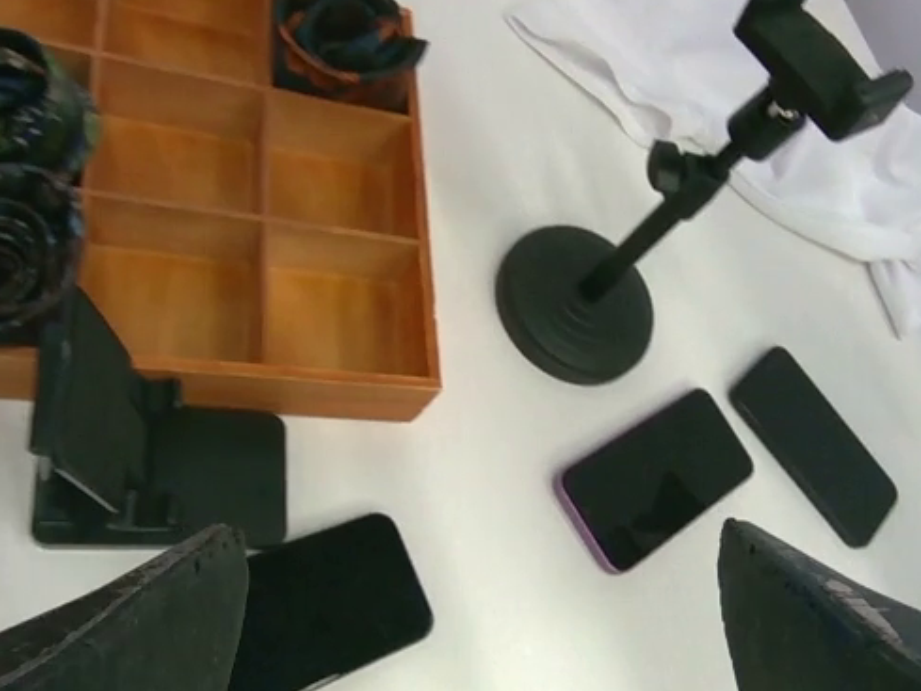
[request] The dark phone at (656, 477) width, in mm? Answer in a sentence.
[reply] The span of the dark phone at (656, 477) from edge to edge is 69 mm.
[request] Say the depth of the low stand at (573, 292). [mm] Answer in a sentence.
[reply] The depth of the low stand at (573, 292) is 518 mm.
